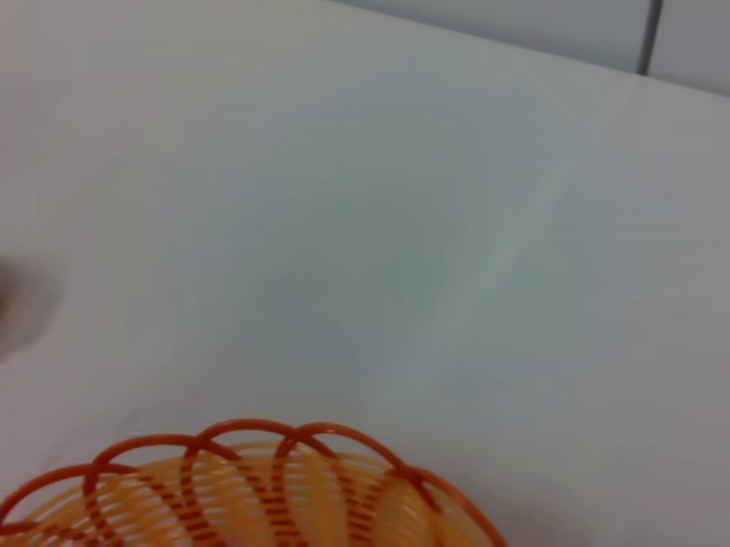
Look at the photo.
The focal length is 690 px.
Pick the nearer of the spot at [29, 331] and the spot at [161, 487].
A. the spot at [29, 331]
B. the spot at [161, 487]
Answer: B. the spot at [161, 487]
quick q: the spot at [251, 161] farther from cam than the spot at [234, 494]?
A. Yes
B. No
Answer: A. Yes
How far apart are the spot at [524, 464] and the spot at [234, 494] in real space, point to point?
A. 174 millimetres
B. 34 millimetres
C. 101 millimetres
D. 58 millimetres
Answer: C. 101 millimetres
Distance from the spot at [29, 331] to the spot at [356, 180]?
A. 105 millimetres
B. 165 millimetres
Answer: B. 165 millimetres
